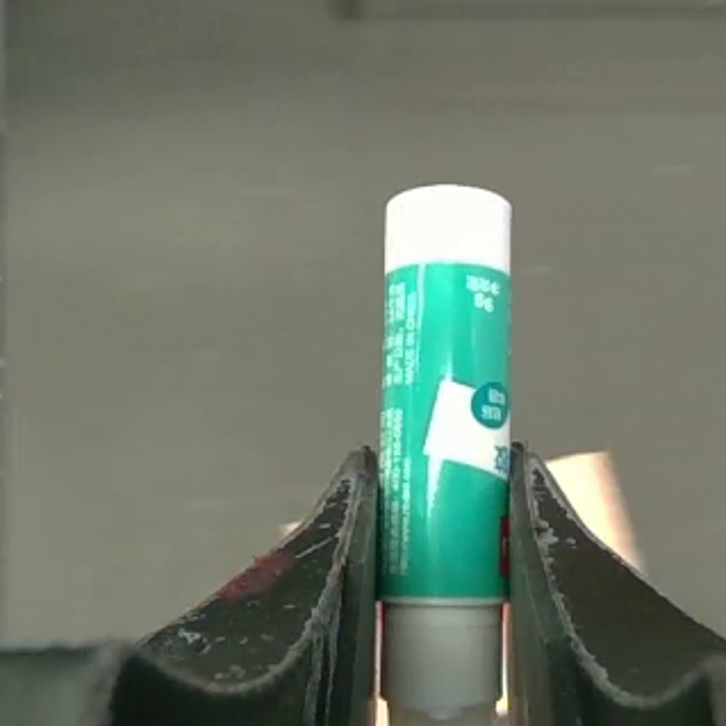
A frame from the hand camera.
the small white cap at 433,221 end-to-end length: 1.9 cm.
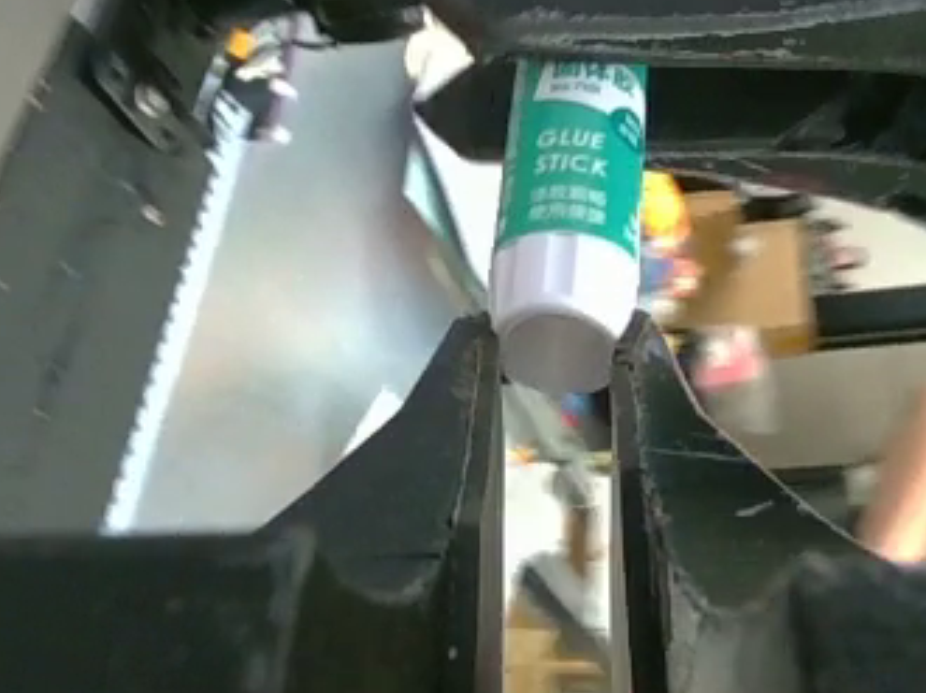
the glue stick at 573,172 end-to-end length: 4.4 cm.
